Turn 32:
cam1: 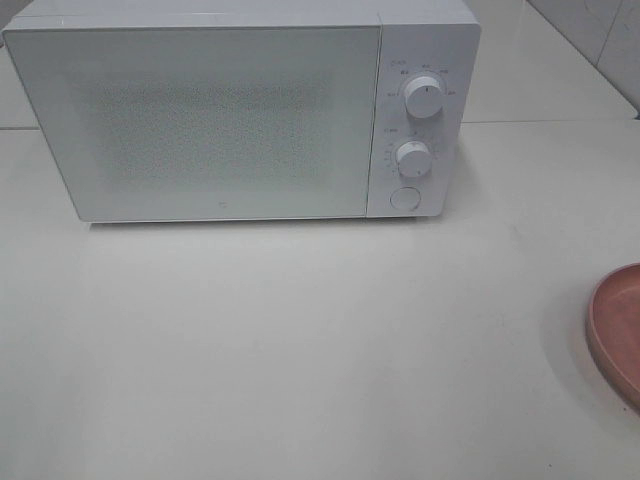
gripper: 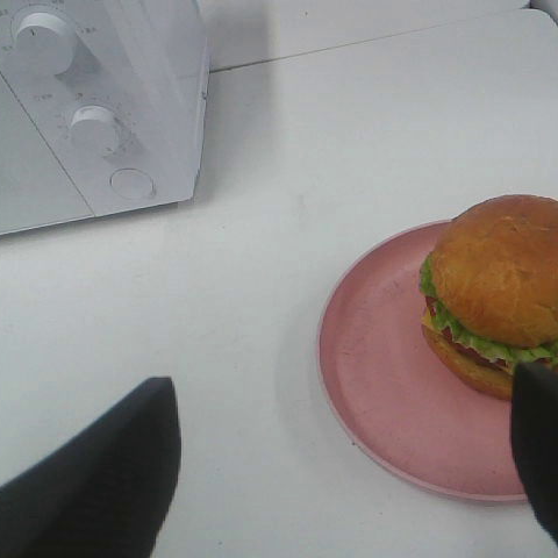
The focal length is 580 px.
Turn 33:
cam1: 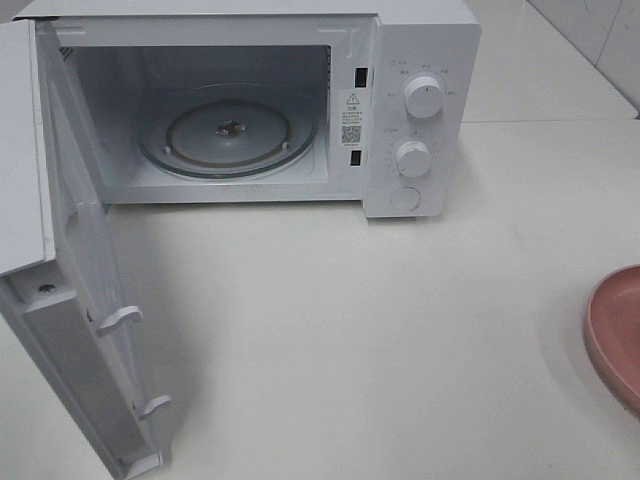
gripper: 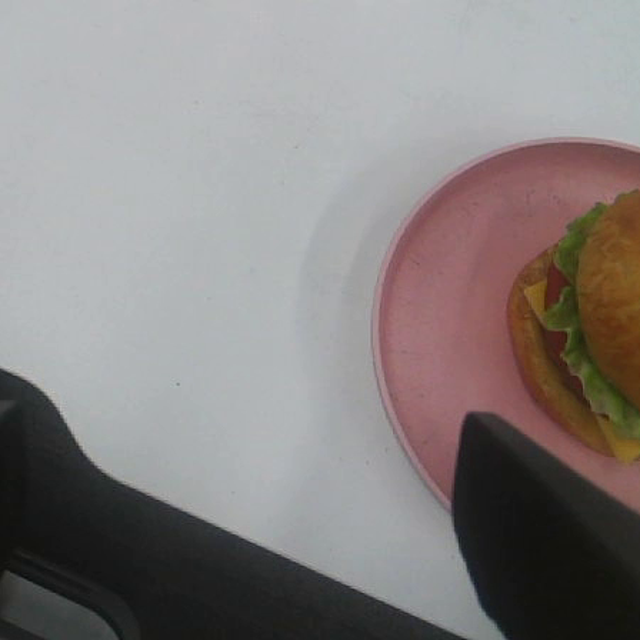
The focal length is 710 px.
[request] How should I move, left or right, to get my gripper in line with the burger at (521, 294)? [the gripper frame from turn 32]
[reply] Going by the photo, right.
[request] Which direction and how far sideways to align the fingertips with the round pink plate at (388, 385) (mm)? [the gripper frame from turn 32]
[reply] Just about 39mm right.
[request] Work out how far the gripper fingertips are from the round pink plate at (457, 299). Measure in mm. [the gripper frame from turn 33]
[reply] 241mm away.
